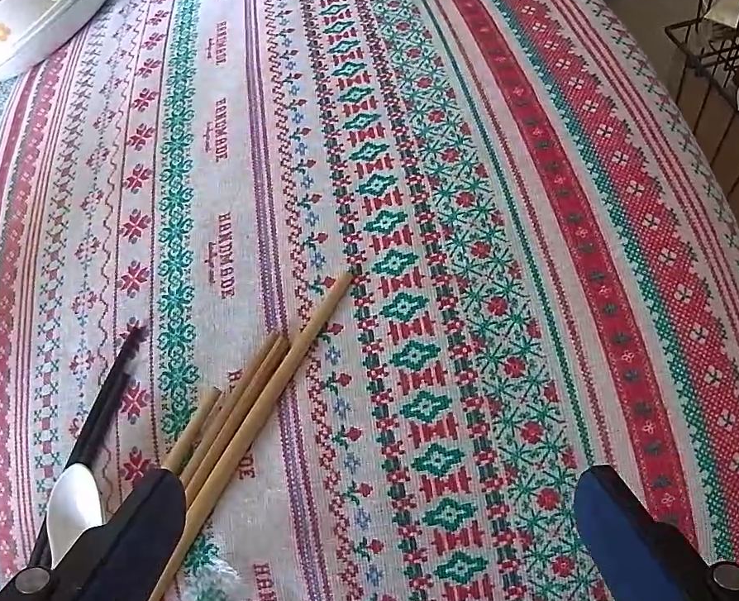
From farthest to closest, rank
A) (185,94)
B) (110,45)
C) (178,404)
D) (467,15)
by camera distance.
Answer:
(110,45) > (185,94) > (467,15) > (178,404)

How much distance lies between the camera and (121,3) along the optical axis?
0.312 metres

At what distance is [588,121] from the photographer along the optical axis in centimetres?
18.5

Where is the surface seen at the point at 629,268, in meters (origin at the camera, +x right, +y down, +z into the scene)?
(0.089, -0.012, 0.160)

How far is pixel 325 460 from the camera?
0.165 meters

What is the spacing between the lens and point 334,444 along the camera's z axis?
16.6cm

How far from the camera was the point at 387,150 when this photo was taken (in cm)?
20.4

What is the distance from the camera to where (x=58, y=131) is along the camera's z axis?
272mm

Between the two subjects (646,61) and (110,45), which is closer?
(646,61)

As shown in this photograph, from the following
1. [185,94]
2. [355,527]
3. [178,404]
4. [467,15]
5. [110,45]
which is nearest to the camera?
[355,527]

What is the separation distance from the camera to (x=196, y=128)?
0.237m

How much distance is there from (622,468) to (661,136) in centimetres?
13.1

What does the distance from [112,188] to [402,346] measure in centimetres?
17.5

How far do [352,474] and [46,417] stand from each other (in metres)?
0.151

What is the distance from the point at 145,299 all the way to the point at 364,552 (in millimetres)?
139

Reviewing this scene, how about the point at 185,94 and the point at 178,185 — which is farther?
the point at 185,94

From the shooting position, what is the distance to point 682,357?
0.466 ft

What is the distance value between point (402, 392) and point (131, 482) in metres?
0.114

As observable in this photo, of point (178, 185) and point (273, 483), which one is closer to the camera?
point (273, 483)

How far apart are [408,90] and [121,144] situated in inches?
6.16

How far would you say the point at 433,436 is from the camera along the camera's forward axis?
0.523ft

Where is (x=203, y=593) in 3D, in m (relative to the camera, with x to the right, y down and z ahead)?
(-0.061, 0.105, 0.156)

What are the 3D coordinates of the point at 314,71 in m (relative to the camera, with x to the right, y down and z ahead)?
(-0.027, -0.112, 0.231)
